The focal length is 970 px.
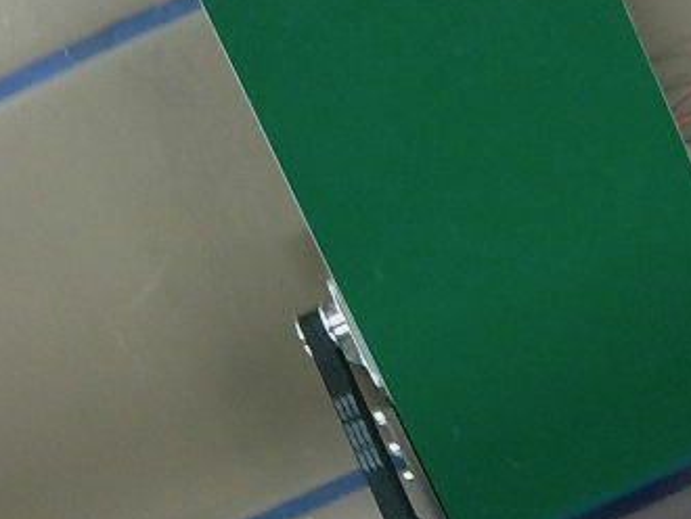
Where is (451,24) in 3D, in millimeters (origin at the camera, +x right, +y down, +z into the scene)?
(41, -91, 370)

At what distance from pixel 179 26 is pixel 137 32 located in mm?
20

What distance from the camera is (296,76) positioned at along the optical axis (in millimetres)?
374

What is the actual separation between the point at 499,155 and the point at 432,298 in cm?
6.3

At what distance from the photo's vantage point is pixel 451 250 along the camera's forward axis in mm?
387

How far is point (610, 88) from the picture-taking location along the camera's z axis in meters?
0.37

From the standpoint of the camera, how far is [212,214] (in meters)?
0.46

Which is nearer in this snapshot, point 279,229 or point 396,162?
point 396,162

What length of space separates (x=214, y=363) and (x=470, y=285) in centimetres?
14.5

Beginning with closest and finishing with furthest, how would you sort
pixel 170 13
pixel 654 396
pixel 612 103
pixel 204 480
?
pixel 612 103 → pixel 654 396 → pixel 170 13 → pixel 204 480

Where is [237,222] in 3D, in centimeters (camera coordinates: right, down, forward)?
(-5.1, -1.7, 46.0)

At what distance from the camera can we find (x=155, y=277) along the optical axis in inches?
18.34

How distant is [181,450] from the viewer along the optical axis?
1.582 ft

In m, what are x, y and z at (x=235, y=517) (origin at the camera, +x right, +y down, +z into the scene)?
(-0.054, 0.126, 0.488)

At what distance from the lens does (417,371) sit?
0.40 m

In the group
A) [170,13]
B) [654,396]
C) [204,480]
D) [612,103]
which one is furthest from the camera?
[204,480]

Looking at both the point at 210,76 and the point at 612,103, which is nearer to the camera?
the point at 612,103

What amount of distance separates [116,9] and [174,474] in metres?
0.22

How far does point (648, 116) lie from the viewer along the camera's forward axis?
0.37m

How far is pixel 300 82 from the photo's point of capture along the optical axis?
0.38m

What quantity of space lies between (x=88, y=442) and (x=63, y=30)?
0.20 metres

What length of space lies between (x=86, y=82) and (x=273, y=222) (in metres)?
0.11
